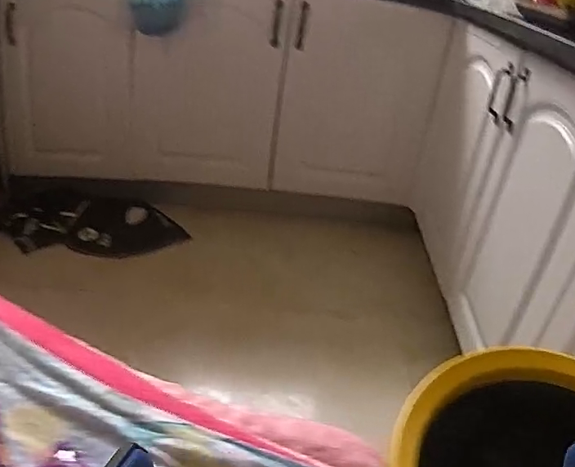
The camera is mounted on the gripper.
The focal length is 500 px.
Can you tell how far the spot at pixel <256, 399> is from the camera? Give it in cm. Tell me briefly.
The range from the camera to the spot at pixel <256, 399> is 94.9cm.
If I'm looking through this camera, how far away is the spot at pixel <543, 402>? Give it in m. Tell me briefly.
The spot at pixel <543, 402> sits 0.368m from the camera.
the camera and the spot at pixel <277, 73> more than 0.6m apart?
yes
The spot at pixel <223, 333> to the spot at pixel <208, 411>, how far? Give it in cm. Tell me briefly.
The distance from the spot at pixel <223, 333> to the spot at pixel <208, 411> is 85.7cm.
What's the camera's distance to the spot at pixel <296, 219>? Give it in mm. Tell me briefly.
From the viewpoint of this photo, the spot at pixel <296, 219> is 1524mm away.
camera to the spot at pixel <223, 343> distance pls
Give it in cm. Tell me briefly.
The depth of the spot at pixel <223, 343> is 106.7cm.
